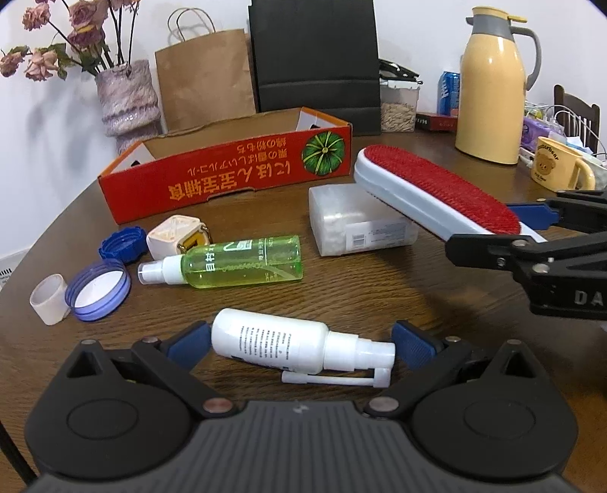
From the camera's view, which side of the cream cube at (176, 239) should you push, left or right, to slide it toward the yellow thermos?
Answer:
left
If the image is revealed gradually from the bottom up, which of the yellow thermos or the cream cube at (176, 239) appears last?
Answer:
the yellow thermos
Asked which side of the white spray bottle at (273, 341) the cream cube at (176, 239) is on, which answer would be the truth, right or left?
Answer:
left
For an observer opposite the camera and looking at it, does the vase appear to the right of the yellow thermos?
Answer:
yes
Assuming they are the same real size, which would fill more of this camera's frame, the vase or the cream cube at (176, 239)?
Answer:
the cream cube
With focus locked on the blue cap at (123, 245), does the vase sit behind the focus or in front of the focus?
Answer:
behind the focus
